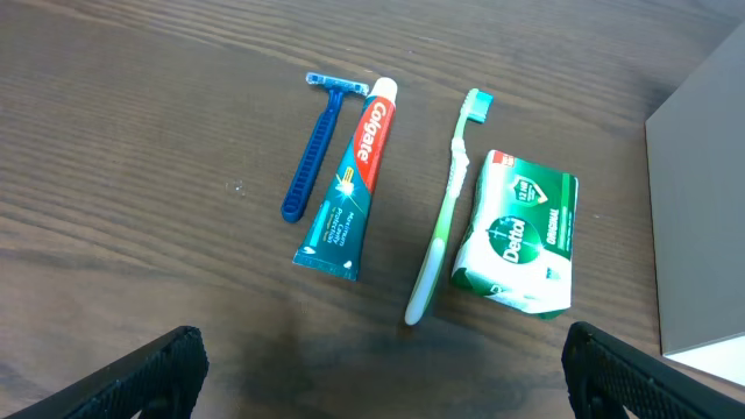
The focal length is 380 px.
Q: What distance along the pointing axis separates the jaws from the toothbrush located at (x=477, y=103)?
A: 21.3 cm
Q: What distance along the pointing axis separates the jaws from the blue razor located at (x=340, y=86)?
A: 21.2 cm
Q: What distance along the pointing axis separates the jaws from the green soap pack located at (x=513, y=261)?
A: 8.6 cm
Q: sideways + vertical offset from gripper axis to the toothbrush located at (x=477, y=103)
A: 7.5 cm right / 2.1 cm up
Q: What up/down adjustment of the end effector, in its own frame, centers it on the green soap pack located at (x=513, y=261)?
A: 3.3 cm down
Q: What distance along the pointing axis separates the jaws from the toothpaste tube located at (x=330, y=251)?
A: 10.2 cm
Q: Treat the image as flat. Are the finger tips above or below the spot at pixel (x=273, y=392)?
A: above
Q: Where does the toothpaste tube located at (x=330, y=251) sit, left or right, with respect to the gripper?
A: left
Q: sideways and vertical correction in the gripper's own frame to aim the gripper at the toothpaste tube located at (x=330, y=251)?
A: 2.4 cm left / 3.7 cm down
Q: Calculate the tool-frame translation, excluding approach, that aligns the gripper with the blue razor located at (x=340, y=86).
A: 2.5 cm left / 3.3 cm up
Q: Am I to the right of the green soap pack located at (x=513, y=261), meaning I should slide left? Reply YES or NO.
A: NO
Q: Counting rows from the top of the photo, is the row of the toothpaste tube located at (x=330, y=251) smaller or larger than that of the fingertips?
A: smaller
